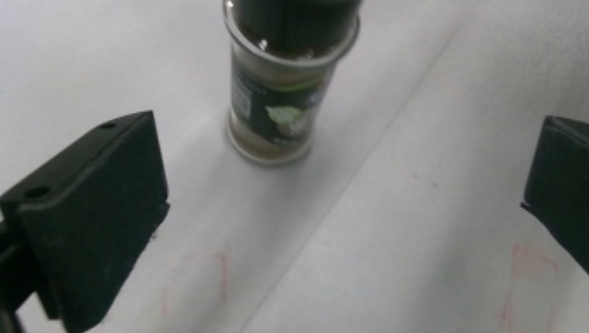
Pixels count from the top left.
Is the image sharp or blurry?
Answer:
Somewhat blurry
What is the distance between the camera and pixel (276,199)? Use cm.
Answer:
17.3 cm
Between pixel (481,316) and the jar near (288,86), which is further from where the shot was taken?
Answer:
pixel (481,316)
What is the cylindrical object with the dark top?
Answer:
It looks like a small spice jar with a label.
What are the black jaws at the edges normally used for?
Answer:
They are used for gripping and holding objects.
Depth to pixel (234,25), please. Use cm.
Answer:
11.1 cm
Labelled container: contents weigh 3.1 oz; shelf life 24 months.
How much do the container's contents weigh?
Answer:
3.1 oz
